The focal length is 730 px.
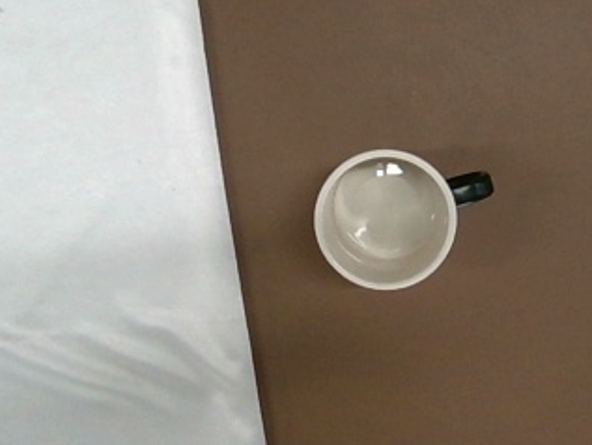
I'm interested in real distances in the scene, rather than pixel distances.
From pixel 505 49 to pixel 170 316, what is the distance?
334 millimetres

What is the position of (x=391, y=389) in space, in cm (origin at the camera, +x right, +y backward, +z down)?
(7.7, -57.9, 13.5)

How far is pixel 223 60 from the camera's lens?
56.6 centimetres

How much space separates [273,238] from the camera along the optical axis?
0.58 m

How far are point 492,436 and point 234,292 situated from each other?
239 millimetres

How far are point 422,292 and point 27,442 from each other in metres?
0.35

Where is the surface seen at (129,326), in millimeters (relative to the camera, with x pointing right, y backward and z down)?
(-130, -603, 83)

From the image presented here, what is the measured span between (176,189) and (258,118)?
85 mm

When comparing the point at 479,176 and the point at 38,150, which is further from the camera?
the point at 38,150

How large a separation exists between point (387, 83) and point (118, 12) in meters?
0.21

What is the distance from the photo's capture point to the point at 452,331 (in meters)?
0.56

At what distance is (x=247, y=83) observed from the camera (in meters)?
0.56

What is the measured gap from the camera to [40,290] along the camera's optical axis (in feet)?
2.00

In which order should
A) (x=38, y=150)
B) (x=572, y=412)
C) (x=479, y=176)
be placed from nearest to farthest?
1. (x=479, y=176)
2. (x=572, y=412)
3. (x=38, y=150)

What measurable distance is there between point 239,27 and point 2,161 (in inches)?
8.35

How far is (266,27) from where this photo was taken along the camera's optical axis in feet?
1.83

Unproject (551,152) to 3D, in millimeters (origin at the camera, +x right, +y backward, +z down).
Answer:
(197, -536, -54)

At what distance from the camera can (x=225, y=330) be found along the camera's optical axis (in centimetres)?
59.2

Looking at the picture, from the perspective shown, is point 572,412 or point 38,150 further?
point 38,150

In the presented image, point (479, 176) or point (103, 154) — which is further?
point (103, 154)

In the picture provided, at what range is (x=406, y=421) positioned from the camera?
58.0cm

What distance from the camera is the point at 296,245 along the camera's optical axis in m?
0.58

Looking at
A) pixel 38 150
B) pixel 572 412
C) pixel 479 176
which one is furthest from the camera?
pixel 38 150
